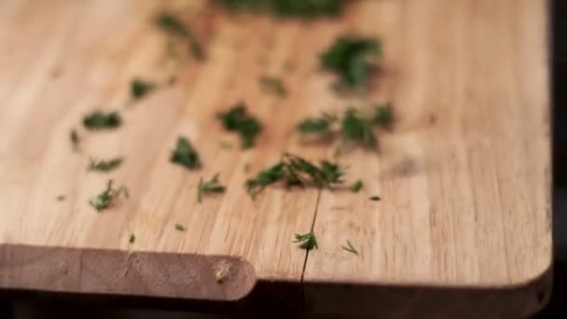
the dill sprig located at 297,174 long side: 3.0 centimetres
